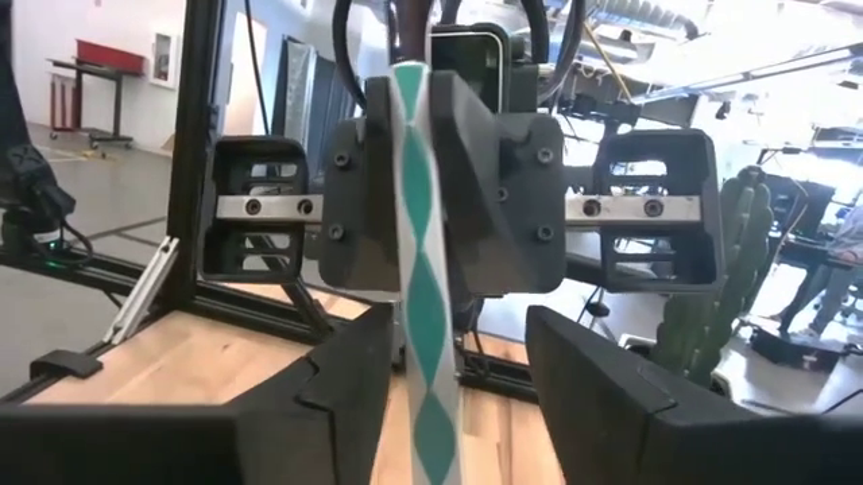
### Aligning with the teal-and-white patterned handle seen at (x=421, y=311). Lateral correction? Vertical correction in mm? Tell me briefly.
I'd say 12mm left and 9mm up.

